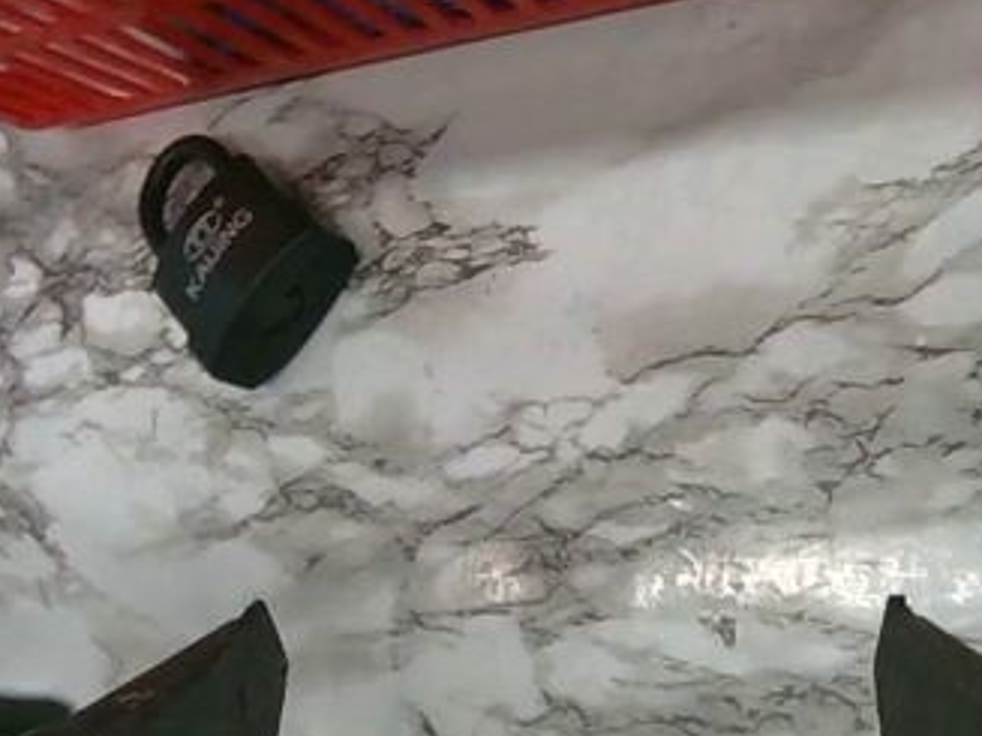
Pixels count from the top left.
The black padlock seen at (241, 256) — depth (millimetres)? Answer: 342 millimetres.
Determine whether the black padlock seen at (241, 256) is narrower than 90 millimetres. (Y/N) Answer: Y.
